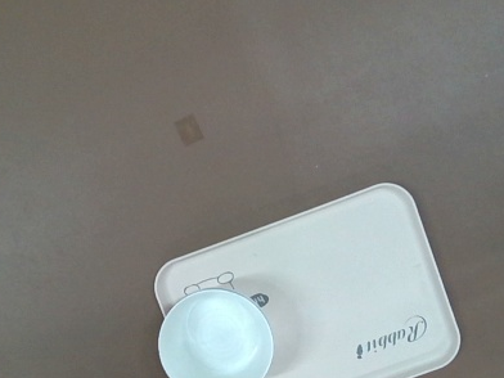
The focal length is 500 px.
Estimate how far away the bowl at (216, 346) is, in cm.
51.7
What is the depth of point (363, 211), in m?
0.552
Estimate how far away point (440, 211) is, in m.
0.552
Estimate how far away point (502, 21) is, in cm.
53.4
